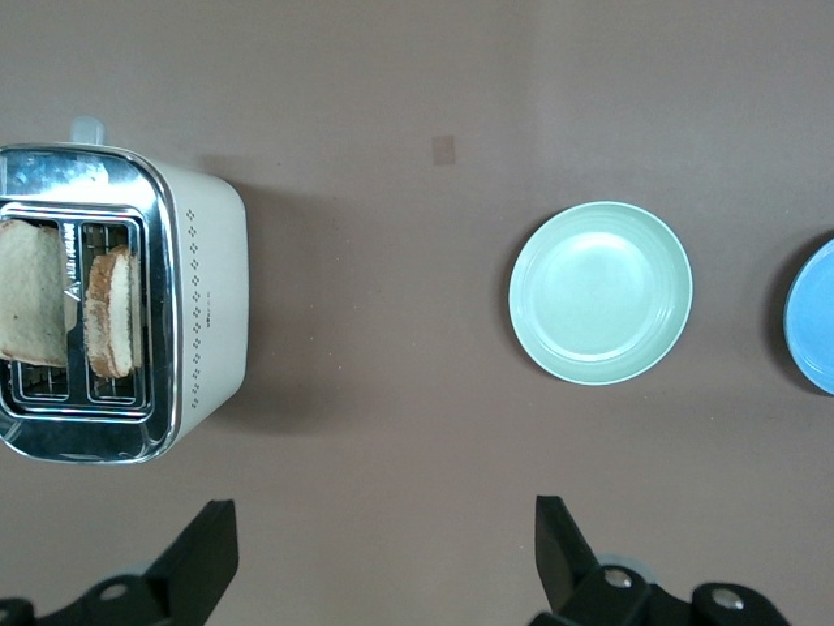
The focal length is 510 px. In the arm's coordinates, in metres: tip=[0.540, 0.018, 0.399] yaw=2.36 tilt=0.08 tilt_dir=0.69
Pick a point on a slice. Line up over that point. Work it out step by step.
Slice: pixel (33, 333)
Spot straight below the gripper: (414, 312)
Gap right in the picture ≈ -0.283 m
Gap up in the picture ≈ 0.021 m (measured in the arm's xy plane; from this camera angle, the point appears below the landing spot)
Picture right, in the arm's axes = (cos(yaw), sin(yaw)) = (cos(2.36), sin(2.36)) = (-0.710, 0.704)
Picture up, in the arm's axes = (-sin(yaw), cos(yaw)) = (-0.704, -0.710)
Move = gap right × picture right + gap up × picture up = -0.283 × (-0.710, 0.704) + 0.021 × (-0.704, -0.710) = (0.186, -0.214) m
New position = tip + move = (0.540, 0.018) + (0.186, -0.214) = (0.726, -0.196) m
Length of the move = √(0.186² + (-0.214)²) = 0.284 m
Lined up before moving (within 0.02 m)? 0.284 ≥ 0.02, so no
